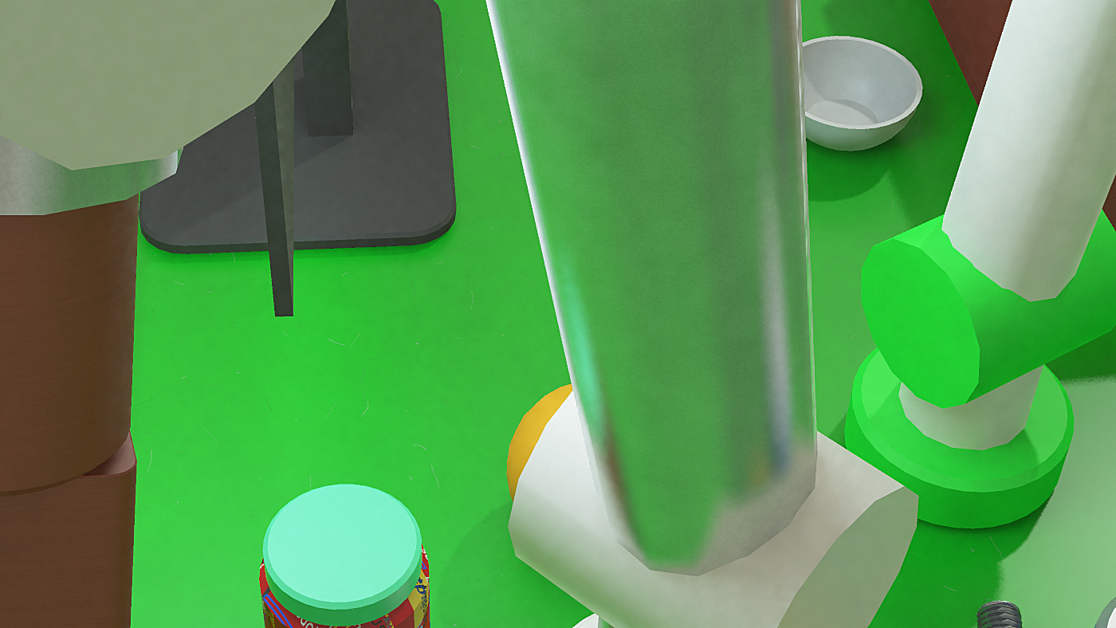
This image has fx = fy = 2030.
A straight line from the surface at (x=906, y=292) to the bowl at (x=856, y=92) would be 30.2 centimeters long.
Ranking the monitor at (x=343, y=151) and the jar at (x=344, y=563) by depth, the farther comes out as the monitor.
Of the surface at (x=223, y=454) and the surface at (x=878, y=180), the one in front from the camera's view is the surface at (x=223, y=454).
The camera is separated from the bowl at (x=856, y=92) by 117.8 centimeters.
